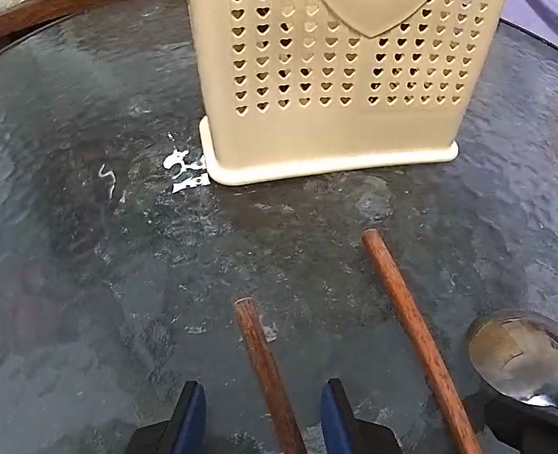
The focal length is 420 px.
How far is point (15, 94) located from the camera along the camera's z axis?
0.918ft

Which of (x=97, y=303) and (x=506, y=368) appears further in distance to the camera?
(x=97, y=303)

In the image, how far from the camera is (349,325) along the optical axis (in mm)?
145

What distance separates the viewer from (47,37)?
1.226 feet

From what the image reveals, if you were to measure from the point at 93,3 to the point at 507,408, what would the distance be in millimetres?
707

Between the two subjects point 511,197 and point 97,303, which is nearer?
point 97,303

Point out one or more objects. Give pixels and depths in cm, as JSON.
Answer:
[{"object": "cream perforated utensil holder", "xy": [349, 24], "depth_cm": 14.3}]

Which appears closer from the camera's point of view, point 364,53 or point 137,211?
point 364,53

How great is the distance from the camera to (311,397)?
126 millimetres

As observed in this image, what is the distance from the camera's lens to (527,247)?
17.3 centimetres

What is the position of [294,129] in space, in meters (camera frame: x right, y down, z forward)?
(0.007, -0.043, 0.180)

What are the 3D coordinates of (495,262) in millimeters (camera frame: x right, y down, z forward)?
(96, 13, 167)

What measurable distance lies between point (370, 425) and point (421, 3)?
14.8 cm

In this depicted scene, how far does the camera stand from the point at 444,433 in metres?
0.117

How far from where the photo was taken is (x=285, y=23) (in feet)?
0.470

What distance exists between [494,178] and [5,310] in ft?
0.812

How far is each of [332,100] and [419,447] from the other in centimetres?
13.8

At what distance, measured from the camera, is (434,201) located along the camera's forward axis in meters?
0.191
